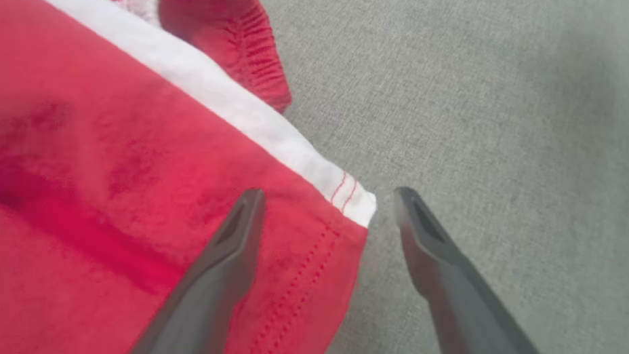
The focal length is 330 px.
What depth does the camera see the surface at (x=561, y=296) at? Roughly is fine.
0.14 metres

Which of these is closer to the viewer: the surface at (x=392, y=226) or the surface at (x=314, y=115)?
the surface at (x=392, y=226)

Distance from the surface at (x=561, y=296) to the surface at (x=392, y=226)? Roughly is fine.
0.08 metres

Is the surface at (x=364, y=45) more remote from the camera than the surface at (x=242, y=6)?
yes

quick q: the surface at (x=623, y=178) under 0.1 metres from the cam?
no

